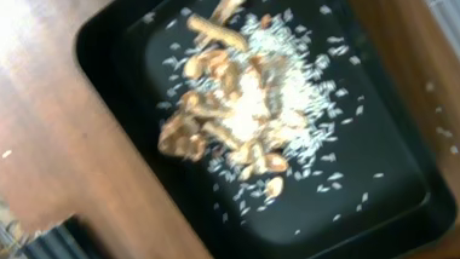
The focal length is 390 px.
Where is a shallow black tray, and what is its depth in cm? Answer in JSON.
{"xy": [289, 248], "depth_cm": 35.6}
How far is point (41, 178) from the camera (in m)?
0.371
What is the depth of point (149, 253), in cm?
37.9
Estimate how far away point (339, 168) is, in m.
0.328
